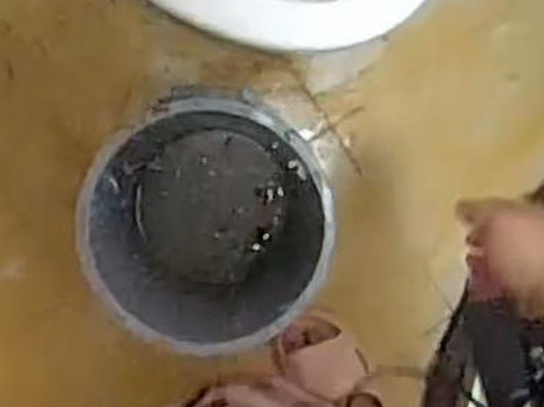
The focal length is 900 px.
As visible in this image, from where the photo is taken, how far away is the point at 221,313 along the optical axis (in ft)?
3.929

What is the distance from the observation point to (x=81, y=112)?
1209 millimetres

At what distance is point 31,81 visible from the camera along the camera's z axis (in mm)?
1199

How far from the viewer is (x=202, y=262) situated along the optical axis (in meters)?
1.186

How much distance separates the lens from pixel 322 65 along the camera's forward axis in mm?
1182

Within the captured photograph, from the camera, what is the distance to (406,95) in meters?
1.180

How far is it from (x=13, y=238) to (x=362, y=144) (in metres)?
0.482

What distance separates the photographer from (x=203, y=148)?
1.169 metres

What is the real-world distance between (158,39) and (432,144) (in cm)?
38.3

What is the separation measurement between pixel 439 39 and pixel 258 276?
38.8 cm

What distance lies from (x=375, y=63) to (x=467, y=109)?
0.444 feet

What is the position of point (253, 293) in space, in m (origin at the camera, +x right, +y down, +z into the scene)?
(-0.024, 0.118, 1.199)

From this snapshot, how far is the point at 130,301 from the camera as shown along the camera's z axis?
1167mm

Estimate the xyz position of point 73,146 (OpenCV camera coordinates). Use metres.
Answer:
(-0.262, -0.076, 1.216)

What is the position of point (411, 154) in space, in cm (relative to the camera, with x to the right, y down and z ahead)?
(18.6, -6.5, 119.8)

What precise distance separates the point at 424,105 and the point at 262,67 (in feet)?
0.719

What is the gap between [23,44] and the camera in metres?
1.188

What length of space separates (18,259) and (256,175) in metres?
0.339
